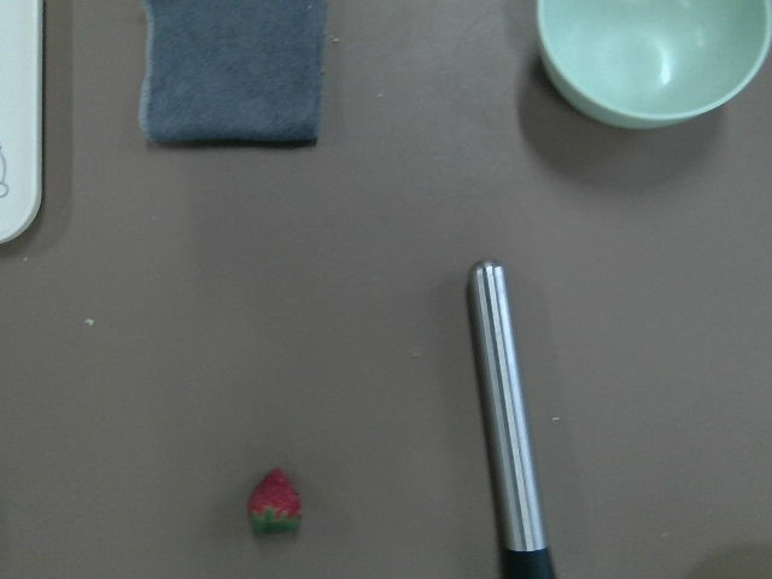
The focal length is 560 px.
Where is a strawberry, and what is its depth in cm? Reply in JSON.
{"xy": [274, 501], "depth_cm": 33.2}
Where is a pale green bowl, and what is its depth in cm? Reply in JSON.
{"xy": [636, 63], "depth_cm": 37.6}
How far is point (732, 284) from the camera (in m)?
0.358
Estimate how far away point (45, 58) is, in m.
0.401
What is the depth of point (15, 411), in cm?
36.8
